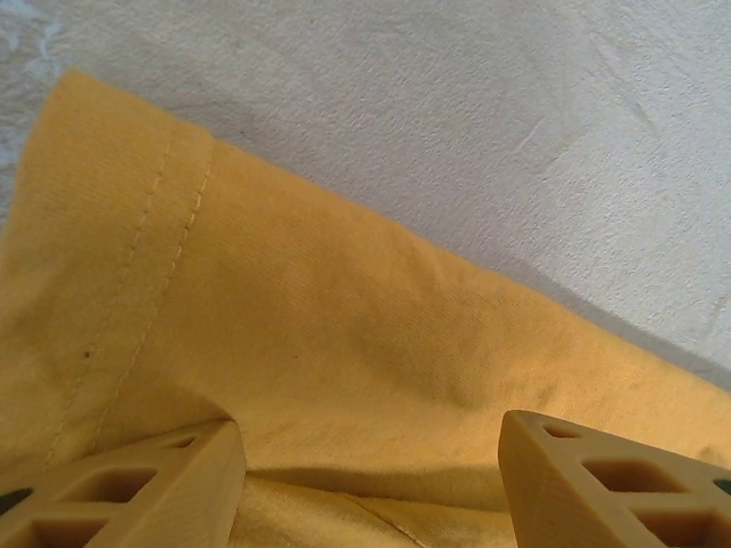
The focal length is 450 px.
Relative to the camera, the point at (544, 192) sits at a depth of 4 in.
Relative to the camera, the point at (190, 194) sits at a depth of 3 in.
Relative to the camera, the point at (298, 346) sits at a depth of 3 in.
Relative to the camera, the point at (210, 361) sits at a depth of 3 in.
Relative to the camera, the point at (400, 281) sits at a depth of 4 in.
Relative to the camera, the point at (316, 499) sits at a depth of 4 in.
